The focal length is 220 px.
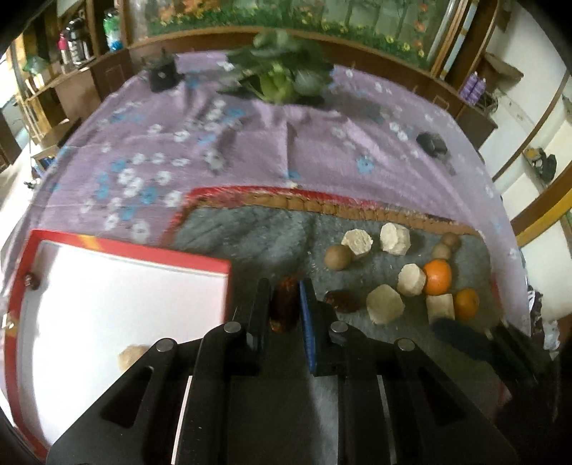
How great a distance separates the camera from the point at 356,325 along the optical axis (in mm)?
158

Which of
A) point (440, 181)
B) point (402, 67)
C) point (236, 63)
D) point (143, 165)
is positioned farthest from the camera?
point (402, 67)

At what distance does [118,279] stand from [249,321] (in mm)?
139

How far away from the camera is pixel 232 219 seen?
0.596ft

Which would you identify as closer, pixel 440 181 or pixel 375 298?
pixel 375 298

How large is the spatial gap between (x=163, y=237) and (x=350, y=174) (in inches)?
8.00

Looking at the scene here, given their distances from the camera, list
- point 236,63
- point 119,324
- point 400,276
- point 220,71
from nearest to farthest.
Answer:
1. point 119,324
2. point 400,276
3. point 236,63
4. point 220,71

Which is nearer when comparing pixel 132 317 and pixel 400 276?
pixel 132 317

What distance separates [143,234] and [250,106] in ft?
0.77

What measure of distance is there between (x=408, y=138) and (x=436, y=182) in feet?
0.33

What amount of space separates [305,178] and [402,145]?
0.20 m

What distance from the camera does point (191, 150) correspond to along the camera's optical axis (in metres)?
0.23

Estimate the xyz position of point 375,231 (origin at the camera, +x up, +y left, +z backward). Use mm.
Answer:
(2, -88, -198)

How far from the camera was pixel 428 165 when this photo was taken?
28.3cm

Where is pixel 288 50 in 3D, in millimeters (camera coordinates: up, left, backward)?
(232, -7, -208)

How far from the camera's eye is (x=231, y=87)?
0.29 m

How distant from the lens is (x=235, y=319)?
88mm

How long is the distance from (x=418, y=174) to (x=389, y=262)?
0.16 metres

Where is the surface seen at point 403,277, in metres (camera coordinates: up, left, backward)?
(-0.039, -0.107, -0.172)

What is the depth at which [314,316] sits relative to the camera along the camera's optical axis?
8.7 centimetres

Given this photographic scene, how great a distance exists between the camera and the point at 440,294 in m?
0.16

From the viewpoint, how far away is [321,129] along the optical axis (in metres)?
0.28

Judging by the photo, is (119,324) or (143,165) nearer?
(119,324)
